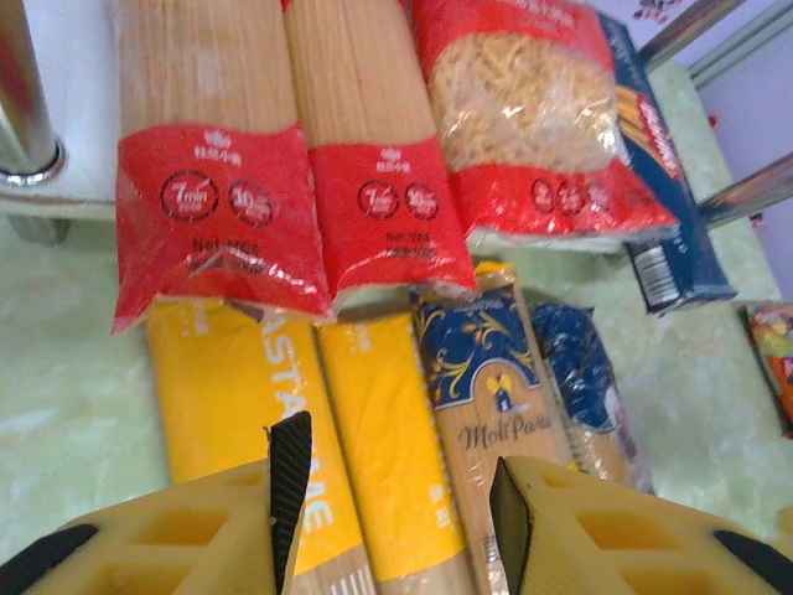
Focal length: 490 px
> How far ahead of the fingertips is the yellow spaghetti bag near (384, 446), measured along the gripper's pointing direction in cm?
approx. 12.8 centimeters
> how far is the yellow spaghetti bag near (384, 446) off the gripper centerline, left or right in cm?
1.0 centimeters left
